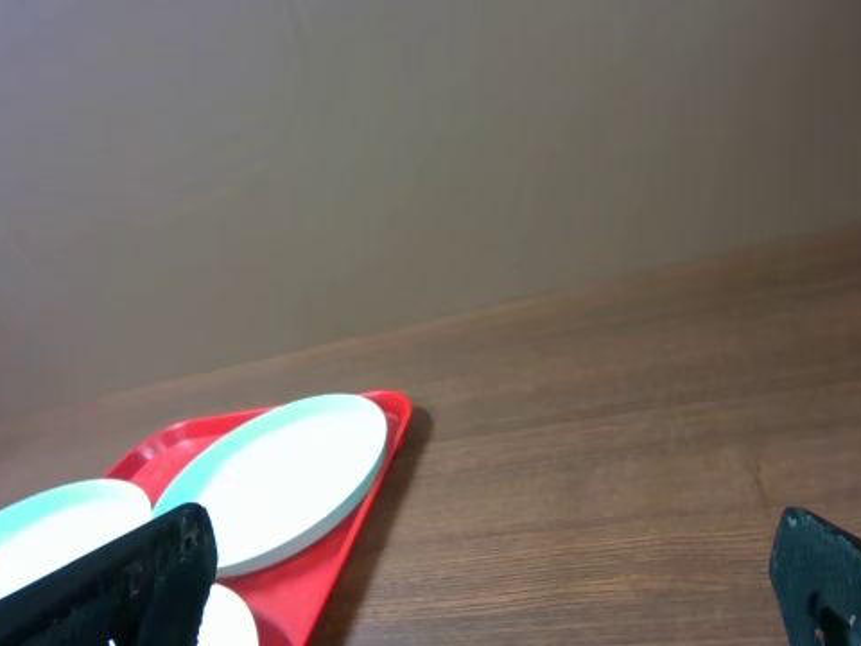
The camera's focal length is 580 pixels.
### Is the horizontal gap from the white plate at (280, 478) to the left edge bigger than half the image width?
no

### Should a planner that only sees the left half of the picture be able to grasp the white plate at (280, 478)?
yes

